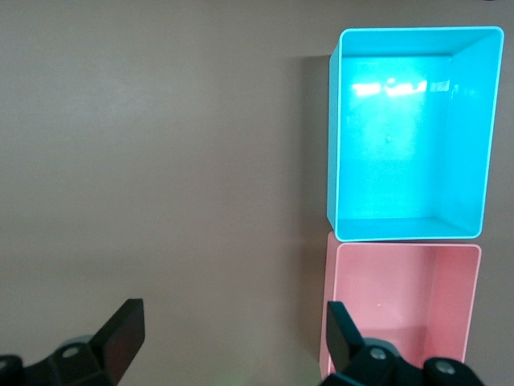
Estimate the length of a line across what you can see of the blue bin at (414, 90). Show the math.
Physical span ≈ 32.0 cm
Edge pixels: (413, 238), (416, 28)
Apparent span = √((416 − 413)² + (238 − 28)²) = 210 px
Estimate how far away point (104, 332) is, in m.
0.118
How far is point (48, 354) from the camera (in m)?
0.635
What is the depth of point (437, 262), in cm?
60.6
